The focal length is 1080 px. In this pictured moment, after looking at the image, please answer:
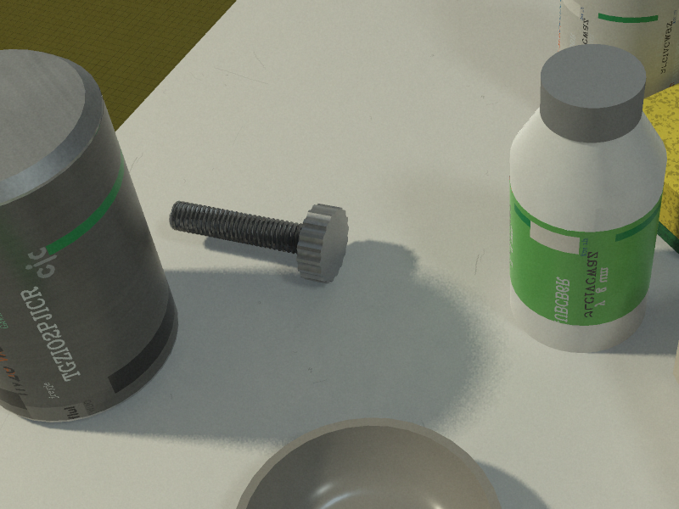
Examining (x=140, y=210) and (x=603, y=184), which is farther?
(x=140, y=210)

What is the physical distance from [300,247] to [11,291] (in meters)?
0.108

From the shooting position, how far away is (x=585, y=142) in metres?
0.314

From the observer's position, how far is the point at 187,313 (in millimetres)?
405

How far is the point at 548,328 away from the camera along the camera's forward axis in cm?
36.8

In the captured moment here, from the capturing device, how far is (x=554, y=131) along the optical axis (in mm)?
318

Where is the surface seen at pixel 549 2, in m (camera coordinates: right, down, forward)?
(0.100, -0.120, 0.513)

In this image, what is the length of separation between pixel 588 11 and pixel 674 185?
0.074 meters

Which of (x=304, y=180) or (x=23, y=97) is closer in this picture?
(x=23, y=97)

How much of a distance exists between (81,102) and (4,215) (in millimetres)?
42

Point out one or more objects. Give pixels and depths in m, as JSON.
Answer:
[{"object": "bolt", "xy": [305, 239], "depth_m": 0.389}]

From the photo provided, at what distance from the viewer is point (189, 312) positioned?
40.5 centimetres

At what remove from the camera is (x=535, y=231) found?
13.35 inches

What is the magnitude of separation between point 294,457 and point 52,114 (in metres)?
0.127

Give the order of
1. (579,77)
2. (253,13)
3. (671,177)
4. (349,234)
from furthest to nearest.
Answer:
(253,13)
(349,234)
(671,177)
(579,77)

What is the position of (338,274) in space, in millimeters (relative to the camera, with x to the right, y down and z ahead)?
(0, 8, 410)

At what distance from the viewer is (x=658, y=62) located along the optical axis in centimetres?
41.0

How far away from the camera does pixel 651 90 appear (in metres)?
0.419
